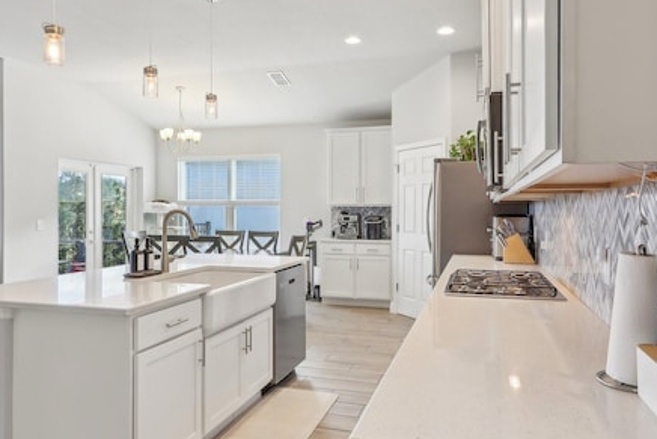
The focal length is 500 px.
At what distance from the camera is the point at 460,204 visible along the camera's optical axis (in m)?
3.80

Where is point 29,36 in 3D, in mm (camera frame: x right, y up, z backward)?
(-2840, 1737, -4742)

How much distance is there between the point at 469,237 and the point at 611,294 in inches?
92.8

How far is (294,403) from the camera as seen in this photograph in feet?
10.5

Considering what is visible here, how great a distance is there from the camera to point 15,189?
5497mm

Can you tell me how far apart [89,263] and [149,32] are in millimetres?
3457

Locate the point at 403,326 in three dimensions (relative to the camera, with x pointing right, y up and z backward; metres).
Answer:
(0.81, -1.14, -5.33)

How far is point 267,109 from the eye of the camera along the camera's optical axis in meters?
7.03

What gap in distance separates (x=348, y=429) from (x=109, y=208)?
5.62 m

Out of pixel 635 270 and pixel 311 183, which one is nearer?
pixel 635 270

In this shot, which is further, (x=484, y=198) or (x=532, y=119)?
(x=484, y=198)

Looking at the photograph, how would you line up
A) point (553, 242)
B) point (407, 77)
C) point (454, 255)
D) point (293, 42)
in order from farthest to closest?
point (407, 77) → point (293, 42) → point (454, 255) → point (553, 242)

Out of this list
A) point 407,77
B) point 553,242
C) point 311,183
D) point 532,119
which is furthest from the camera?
point 311,183

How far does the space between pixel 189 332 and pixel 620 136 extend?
6.77 ft

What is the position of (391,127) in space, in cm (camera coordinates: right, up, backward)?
(84, 123, -655)

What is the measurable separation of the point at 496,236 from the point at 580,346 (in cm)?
214

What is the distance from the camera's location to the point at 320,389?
346 centimetres

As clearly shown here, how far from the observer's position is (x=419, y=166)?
5.58 metres

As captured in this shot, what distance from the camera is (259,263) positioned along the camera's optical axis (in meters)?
3.53

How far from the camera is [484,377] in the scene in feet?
3.47

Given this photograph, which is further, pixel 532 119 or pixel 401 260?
pixel 401 260

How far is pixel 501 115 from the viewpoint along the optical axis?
148 centimetres

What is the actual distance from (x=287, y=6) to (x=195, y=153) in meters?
4.41
